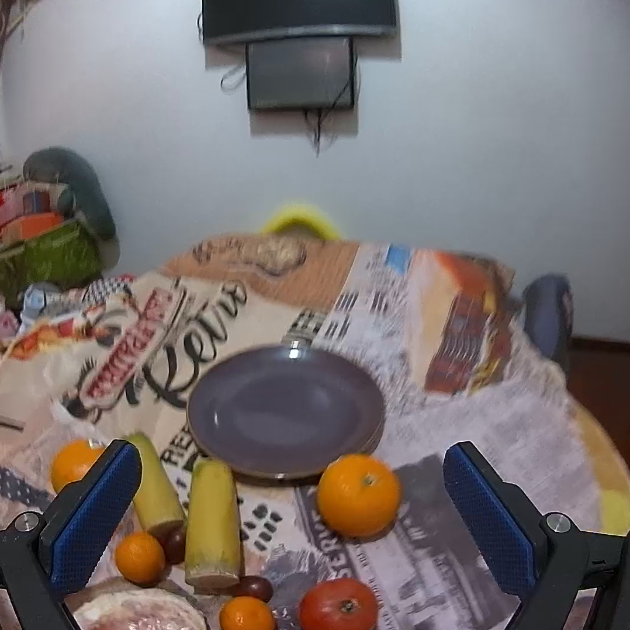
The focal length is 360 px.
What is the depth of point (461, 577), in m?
0.20
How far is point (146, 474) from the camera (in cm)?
26.1
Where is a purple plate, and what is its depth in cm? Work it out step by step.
Pixel: (273, 411)
Edges: (188, 423), (383, 400)
Apparent span = sqrt((383 - 188)**2 + (423 - 400)**2) = 196 px
Physical span ~ 19.2 cm
Depth = focal length * physical span / apparent span = 360 * 19.2 / 196 = 35.3 cm
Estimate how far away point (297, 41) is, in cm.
94.8
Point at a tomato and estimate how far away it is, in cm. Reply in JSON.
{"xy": [338, 611], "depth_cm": 16.3}
